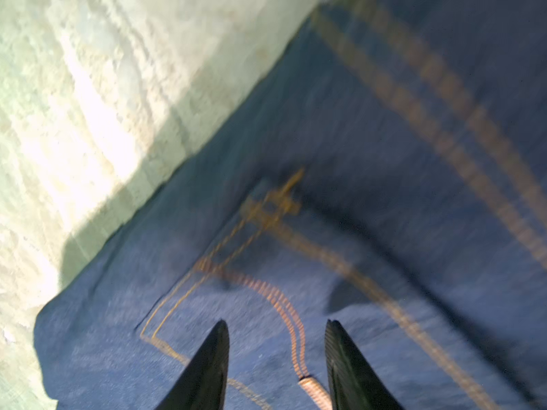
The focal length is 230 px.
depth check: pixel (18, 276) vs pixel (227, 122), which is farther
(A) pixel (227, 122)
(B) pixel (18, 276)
B
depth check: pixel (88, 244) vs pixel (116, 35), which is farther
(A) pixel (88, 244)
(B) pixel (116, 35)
A
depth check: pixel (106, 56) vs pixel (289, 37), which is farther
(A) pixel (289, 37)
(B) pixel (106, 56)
B
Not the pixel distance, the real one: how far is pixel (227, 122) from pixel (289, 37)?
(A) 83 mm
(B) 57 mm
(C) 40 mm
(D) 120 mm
C
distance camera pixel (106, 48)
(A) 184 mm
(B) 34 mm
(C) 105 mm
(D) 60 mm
C
